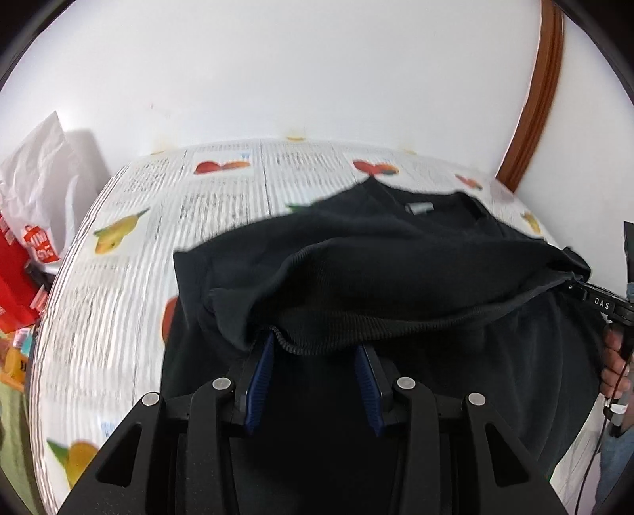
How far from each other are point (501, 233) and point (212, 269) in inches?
13.75

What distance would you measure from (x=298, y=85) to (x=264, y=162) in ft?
0.506

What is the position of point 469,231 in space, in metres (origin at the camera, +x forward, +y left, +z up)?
(0.255, -0.193, 0.052)

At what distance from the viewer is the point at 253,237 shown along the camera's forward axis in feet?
0.626

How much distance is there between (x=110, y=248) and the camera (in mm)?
187

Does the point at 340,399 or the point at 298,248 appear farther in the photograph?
the point at 298,248

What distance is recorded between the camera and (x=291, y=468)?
3.86 inches

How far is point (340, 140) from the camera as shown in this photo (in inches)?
15.90

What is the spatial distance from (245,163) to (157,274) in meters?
0.208

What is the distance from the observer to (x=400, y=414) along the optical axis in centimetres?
6.7

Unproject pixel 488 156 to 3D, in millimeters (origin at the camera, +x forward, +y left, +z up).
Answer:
(468, -466, 313)

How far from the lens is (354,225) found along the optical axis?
212mm

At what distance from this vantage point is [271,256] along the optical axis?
18.4 centimetres

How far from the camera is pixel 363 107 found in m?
0.358

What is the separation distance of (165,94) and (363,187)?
35.3 cm

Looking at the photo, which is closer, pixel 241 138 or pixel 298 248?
pixel 298 248

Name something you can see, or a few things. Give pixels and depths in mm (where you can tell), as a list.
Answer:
- fruit-print table cover (130,285): 168 mm
- white Miniso bag (39,206)
- black T-shirt (396,277)
